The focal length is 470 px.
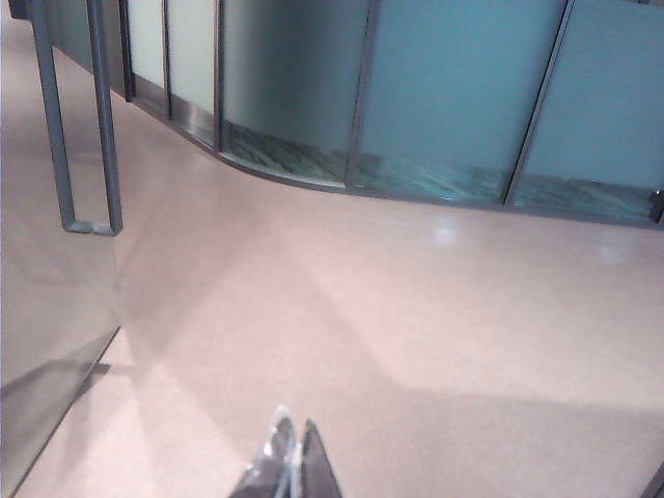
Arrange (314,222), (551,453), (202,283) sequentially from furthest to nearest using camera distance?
(314,222), (202,283), (551,453)

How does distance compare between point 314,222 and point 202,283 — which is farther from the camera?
point 314,222

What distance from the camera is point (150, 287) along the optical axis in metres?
1.635

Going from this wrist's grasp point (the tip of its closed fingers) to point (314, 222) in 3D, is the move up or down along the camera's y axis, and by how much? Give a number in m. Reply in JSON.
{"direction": "up", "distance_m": 0.172}

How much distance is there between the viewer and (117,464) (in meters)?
1.046

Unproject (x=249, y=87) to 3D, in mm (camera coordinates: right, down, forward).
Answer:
(-501, -893, 2592)

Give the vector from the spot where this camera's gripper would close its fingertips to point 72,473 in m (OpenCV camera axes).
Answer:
(-0.567, 0.442, 0.918)

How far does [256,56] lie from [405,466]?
213.2 centimetres

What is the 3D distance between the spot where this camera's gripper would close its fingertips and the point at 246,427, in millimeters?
1169

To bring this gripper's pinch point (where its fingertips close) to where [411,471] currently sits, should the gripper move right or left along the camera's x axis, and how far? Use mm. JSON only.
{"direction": "right", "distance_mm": 176}

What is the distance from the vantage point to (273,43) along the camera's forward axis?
2.408m

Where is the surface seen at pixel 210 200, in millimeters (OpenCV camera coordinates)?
(-642, -243, 2314)

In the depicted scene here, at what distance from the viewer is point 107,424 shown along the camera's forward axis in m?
1.132

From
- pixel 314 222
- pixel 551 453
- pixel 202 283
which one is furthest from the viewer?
pixel 314 222

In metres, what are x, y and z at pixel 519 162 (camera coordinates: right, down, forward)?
(0.969, -0.478, 2.566)

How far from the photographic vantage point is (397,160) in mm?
2597

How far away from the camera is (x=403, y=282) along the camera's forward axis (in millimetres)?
1888

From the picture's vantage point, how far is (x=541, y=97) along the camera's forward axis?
7.795ft

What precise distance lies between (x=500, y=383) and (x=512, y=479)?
1.126 ft

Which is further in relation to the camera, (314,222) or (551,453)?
(314,222)

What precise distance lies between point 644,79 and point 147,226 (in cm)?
248.1

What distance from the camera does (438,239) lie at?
2.298 metres

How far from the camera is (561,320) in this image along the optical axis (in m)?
1.805

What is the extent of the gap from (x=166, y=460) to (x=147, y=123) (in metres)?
2.725

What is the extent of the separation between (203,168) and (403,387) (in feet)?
6.074

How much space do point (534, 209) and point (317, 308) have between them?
1.668 m

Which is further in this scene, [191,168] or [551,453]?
[191,168]
